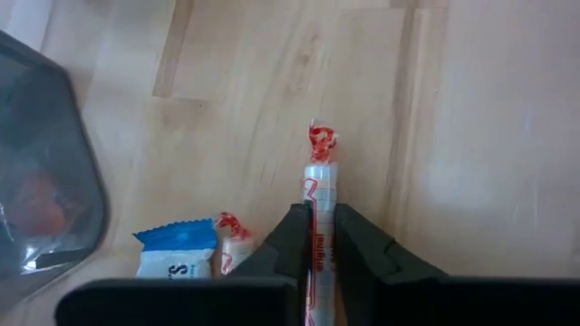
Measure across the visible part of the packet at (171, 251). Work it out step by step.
Real span ≈ 3.0 cm
Edge pixels: (141, 254), (214, 247)
Apparent span = √((214 − 141)² + (254 − 247)²) = 73 px
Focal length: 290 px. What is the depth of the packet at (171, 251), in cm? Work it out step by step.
Depth = focal length × real span ÷ apparent span = 290 × 3.0 ÷ 73 = 11.9 cm
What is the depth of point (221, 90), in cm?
13.0
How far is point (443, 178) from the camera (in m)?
0.100
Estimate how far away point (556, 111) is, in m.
0.094
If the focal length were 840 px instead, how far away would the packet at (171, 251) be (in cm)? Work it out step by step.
Depth = focal length × real span ÷ apparent span = 840 × 3.0 ÷ 73 = 34.5 cm
